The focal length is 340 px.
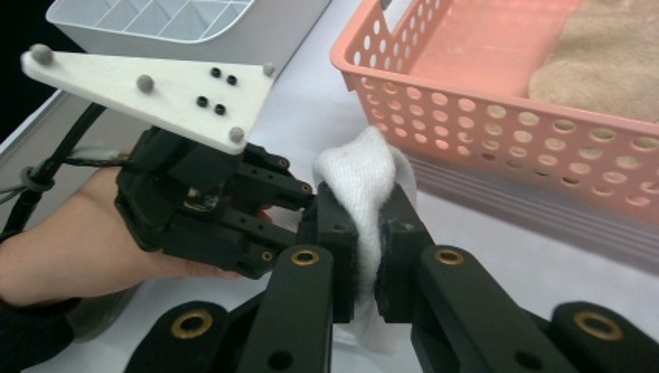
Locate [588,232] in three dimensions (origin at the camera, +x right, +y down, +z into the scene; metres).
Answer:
(0.153, 0.027, 0.196)

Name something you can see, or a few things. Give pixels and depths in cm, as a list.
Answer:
- sock (358, 182): 9.4 cm

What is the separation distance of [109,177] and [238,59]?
0.16 m

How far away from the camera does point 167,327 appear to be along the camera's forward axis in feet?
0.18

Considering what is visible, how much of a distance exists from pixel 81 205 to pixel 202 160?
86 millimetres

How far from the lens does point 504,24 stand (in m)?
0.28

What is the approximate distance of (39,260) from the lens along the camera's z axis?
0.571ft

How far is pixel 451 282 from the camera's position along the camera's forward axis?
63 mm

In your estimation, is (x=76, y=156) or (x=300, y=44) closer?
(x=76, y=156)

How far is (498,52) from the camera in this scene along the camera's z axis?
0.896 ft

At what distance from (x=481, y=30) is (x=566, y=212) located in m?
0.17

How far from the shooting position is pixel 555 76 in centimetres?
20.9

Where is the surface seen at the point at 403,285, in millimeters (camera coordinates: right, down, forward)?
(18, 23, 79)

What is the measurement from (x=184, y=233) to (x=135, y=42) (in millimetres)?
251

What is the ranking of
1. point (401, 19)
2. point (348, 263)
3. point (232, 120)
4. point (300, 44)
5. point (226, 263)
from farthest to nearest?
1. point (300, 44)
2. point (401, 19)
3. point (226, 263)
4. point (232, 120)
5. point (348, 263)

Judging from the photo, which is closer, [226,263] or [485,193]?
[226,263]

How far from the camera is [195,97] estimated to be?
0.434 feet

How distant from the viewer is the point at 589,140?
15.7 cm
